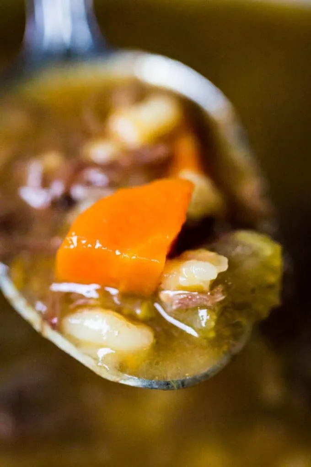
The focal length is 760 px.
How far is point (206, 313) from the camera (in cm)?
8.3
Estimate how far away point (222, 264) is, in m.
0.084
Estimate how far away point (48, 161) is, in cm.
10.5
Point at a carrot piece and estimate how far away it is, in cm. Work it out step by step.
Location: (125, 237)
Endpoints: (60, 280), (192, 188)
Size in the image = √((192 − 60)² + (280 − 188)²) = 161 px
Physical size ≈ 1.8 cm
Depth = focal length × physical size / size in the image = 760 × 1.8 / 161 = 8.5 cm
